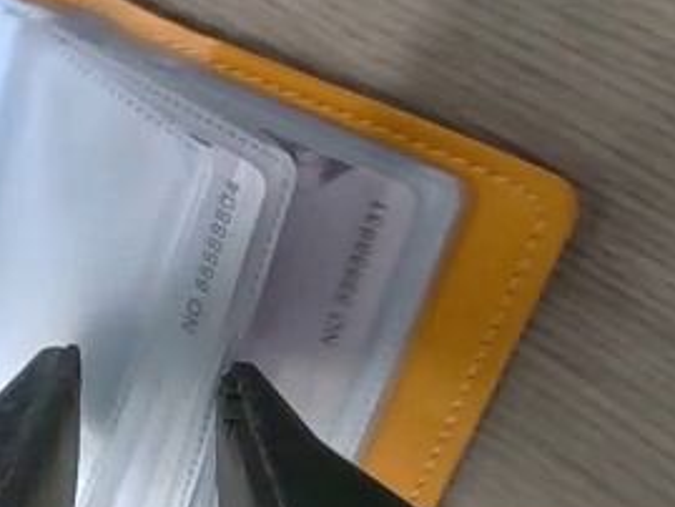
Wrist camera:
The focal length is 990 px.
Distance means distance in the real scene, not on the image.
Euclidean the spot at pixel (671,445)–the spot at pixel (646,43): 0.055 m
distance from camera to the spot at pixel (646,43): 0.134 m
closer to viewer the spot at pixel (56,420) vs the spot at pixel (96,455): The spot at pixel (56,420)
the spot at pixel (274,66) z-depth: 0.150 m
